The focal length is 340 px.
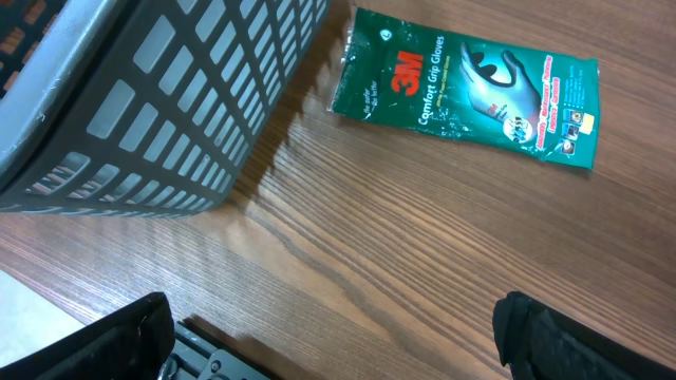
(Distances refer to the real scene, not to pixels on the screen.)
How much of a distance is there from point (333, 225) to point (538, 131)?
24.6 cm

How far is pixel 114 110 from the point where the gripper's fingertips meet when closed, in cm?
13.5

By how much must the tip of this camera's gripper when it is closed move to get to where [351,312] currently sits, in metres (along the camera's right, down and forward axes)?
(0.014, 0.093, 0.261)

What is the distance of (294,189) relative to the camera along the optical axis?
38.6cm

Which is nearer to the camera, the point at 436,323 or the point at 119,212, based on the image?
the point at 119,212

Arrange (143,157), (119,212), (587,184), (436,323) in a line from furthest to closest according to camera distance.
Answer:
1. (587,184)
2. (436,323)
3. (119,212)
4. (143,157)

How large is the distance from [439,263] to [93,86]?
32.9 centimetres

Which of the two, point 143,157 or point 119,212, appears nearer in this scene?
point 143,157

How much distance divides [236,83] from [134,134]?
99mm

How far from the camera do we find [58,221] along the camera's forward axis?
0.386 metres

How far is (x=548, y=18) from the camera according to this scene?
424 millimetres

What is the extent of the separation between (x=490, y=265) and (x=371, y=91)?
0.758ft

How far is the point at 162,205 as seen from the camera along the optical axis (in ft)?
0.835

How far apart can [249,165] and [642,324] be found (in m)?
0.445

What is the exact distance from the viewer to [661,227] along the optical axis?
0.365 m

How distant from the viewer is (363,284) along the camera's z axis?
362mm

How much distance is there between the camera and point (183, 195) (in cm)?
26.6

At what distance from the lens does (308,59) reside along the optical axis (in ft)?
1.378

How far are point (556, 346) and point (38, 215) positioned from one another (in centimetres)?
50.0

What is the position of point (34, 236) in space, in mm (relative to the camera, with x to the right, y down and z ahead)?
(-344, 52, 383)

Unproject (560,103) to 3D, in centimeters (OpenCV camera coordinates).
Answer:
(24.5, -9.7, 37.6)

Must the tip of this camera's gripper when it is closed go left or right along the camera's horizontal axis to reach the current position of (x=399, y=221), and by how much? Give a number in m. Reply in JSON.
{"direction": "right", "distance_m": 0.067}

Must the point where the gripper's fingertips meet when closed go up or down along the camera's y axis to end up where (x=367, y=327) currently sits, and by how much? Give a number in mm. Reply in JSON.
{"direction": "down", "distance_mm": 107}

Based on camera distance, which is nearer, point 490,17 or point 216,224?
point 216,224

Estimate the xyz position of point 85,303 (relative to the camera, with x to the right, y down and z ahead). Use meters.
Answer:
(-0.275, 0.121, 0.367)

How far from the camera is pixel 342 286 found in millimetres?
362

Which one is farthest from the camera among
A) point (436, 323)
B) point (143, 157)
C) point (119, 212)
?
point (436, 323)
